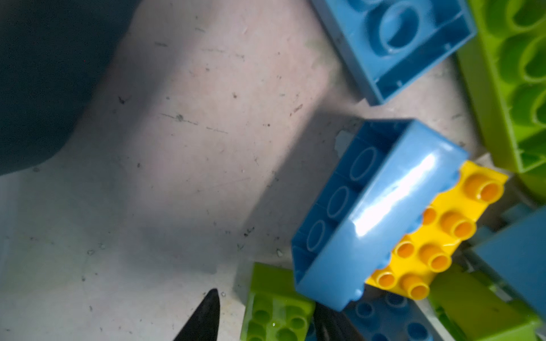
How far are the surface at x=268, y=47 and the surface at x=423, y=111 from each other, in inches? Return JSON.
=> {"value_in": 2.6}
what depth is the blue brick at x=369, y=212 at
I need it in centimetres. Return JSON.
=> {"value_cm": 6.1}
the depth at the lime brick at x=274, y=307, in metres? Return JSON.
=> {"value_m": 0.087}
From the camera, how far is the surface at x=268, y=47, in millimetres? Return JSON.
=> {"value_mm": 74}
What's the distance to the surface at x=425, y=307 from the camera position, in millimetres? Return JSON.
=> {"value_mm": 106}
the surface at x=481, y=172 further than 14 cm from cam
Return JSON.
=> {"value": false}
